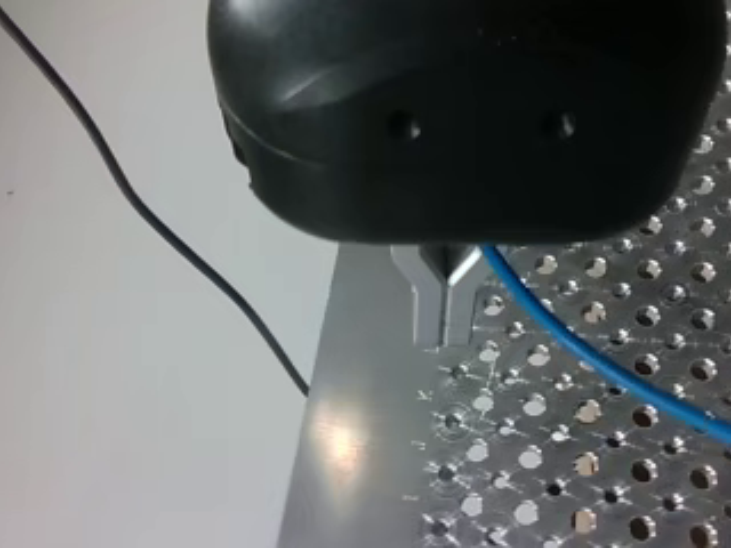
Q1. Say the depth of the point at (453, 439).
[A] 0.538 meters
[B] 2.179 meters
[C] 0.268 meters
[D] 1.083 meters
A1. C

Q2. Any idea how far the point at (368, 270) is from the point at (453, 439)?
[A] 0.084 meters
[B] 0.177 meters
A2. A

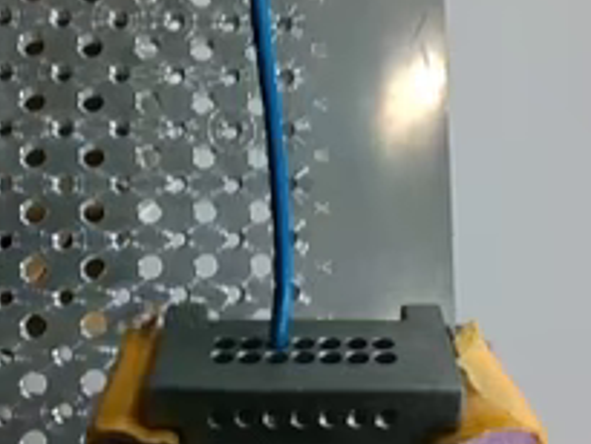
Q3. Say the depth of the point at (232, 15).
[A] 0.319 meters
[B] 0.154 meters
[C] 0.074 meters
A3. A

Q4. Any idea how far the point at (15, 194) is from the point at (76, 243)?
[A] 0.084 meters
[B] 0.027 meters
[C] 0.047 meters
[D] 0.015 meters
A4. B

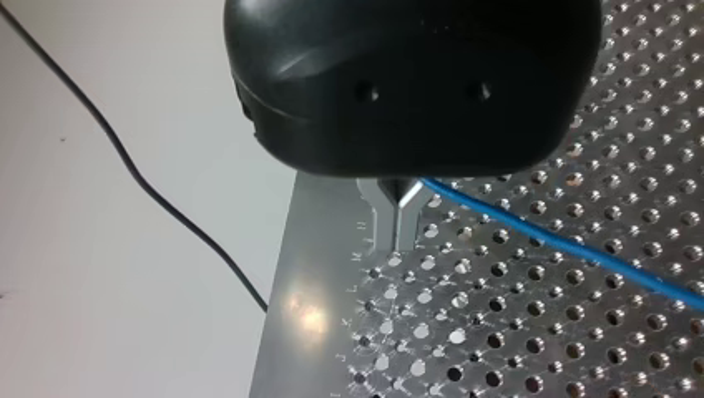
Q5. Say the depth of the point at (650, 296).
[A] 0.407 meters
[B] 0.615 meters
[C] 0.270 meters
A5. C

Q6. Any idea how far the point at (70, 206) is from the point at (47, 189)?
[A] 0.087 meters
[B] 0.052 meters
[C] 0.239 meters
[D] 0.144 meters
A6. A

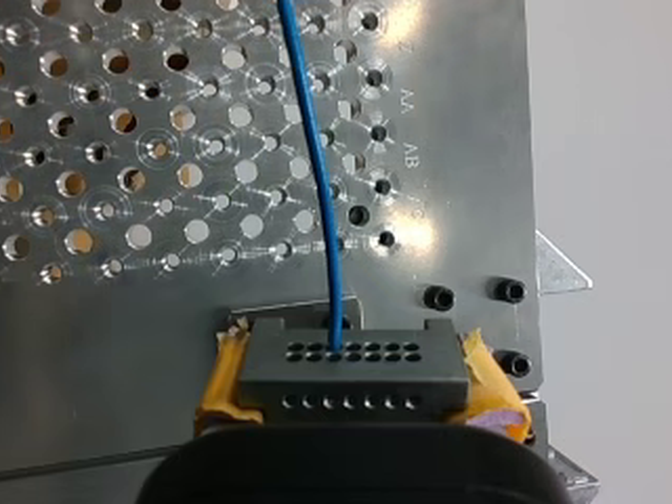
Q7. Say the depth of the point at (622, 269).
[A] 0.050 meters
[B] 0.281 meters
[C] 0.158 meters
[D] 0.089 meters
A7. B

Q8. Any idea how far the point at (374, 99) is from the point at (219, 55)?
[A] 0.058 meters
[B] 0.015 meters
[C] 0.037 meters
[D] 0.023 meters
A8. A

